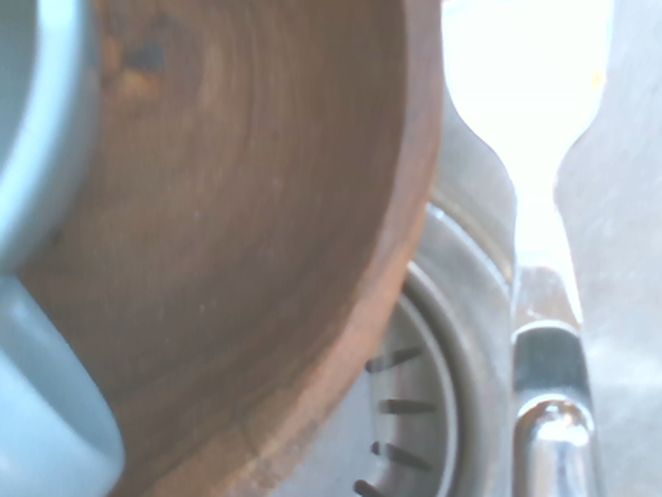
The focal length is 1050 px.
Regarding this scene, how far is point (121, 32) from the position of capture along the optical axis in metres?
0.174

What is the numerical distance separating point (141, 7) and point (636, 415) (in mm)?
117

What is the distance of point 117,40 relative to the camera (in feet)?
0.571

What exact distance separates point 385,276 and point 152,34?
0.213 ft

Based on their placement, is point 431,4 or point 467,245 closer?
point 431,4

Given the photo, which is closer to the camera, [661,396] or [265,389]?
[265,389]

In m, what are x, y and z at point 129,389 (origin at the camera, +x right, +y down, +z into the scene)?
(-0.031, 0.022, 0.165)

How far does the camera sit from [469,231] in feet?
0.643

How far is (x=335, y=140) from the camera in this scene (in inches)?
6.23

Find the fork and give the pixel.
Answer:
(528, 89)

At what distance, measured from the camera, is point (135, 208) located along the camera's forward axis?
175 millimetres

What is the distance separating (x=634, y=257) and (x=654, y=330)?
1.4cm

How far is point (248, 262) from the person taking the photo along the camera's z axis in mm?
167

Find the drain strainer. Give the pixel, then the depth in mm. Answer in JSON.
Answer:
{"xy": [378, 490], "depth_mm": 200}

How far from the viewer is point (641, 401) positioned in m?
0.200

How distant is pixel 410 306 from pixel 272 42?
5.7cm

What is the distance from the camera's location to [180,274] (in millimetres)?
173

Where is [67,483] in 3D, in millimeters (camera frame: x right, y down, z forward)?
(-27, 24, 109)

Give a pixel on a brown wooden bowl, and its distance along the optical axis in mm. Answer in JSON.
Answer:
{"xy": [258, 140], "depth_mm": 170}
